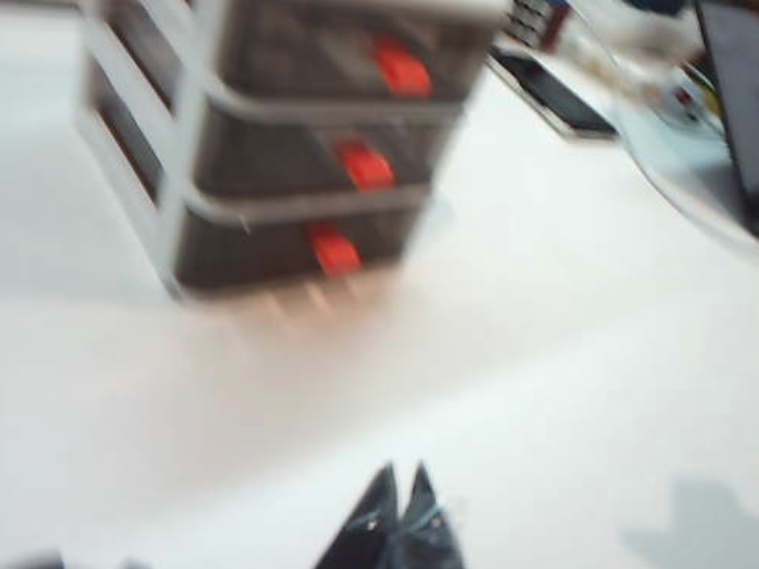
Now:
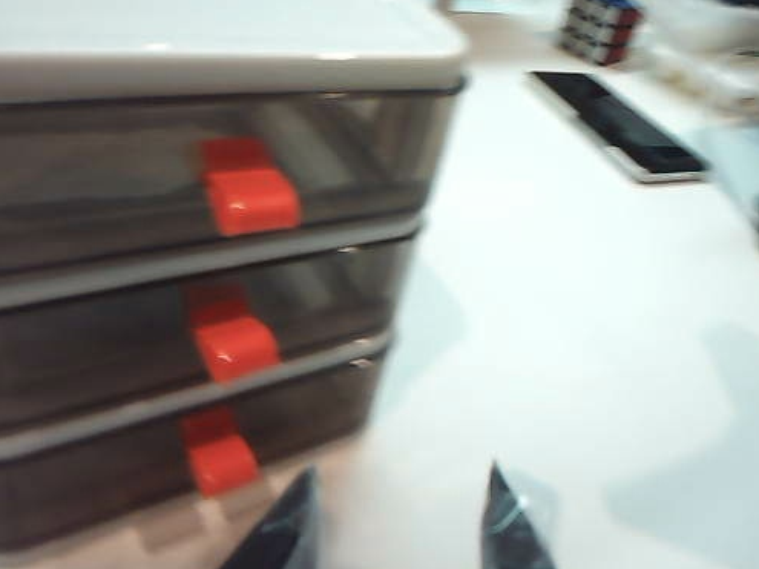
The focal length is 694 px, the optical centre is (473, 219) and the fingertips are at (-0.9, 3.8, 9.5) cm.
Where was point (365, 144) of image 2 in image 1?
[429, 63]
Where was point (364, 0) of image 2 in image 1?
out of view
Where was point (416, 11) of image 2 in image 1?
out of view
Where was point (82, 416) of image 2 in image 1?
[273, 200]
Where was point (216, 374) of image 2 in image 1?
[357, 185]
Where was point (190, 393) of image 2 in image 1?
[331, 201]
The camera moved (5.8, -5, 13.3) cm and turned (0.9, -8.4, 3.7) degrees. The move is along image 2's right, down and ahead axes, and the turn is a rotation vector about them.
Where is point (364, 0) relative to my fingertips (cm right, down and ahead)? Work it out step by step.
In image 1: out of view, so can't triangulate
Depth by eye ≈ 19.2 cm
Right of the camera = (x - centre x) × depth / focal length = (364 - 473) × 19.2 / 694 = -3.0 cm
Down from the camera = (y - centre y) × depth / focal length = (0 - 219) × 19.2 / 694 = -6.1 cm
Offset = (right, down, depth) - fingertips = (-3.0, -6.1, 19.2) - (-0.9, 3.8, 9.5) = (-2.1, -9.9, 9.7) cm
Is that point where the fingertips would close? no
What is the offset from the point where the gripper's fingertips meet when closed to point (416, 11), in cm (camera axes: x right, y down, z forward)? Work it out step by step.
In image 1: out of view, so can't triangulate
Depth by eye ≈ 19.6 cm
Right of the camera = (x - centre x) × depth / focal length = (416 - 473) × 19.6 / 694 = -1.6 cm
Down from the camera = (y - centre y) × depth / focal length = (11 - 219) × 19.6 / 694 = -5.9 cm
Offset = (right, down, depth) - fingertips = (-1.6, -5.9, 19.6) - (-0.9, 3.8, 9.5) = (-0.7, -9.7, 10.1) cm
Is that point where the fingertips would close? no
